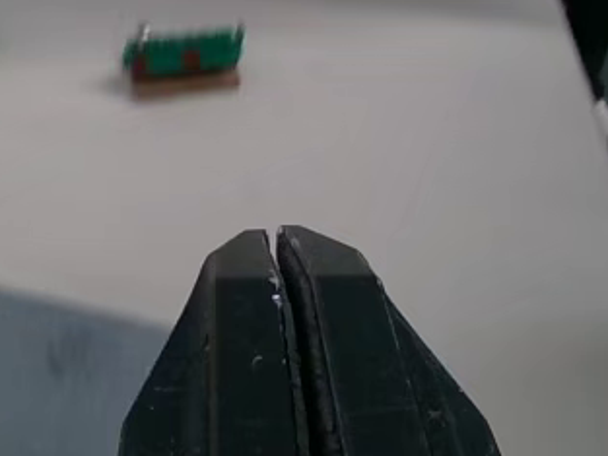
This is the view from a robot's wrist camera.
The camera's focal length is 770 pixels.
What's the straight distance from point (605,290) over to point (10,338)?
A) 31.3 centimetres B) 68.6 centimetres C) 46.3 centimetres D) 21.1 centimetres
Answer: D
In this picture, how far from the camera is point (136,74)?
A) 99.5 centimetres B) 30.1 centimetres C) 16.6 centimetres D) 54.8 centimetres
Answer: B
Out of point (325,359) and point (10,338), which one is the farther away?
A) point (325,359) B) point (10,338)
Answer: B
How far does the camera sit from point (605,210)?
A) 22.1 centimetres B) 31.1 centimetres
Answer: B
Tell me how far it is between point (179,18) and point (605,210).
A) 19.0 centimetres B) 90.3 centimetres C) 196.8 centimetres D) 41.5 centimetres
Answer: A
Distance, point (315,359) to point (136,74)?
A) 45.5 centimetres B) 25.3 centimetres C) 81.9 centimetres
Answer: B
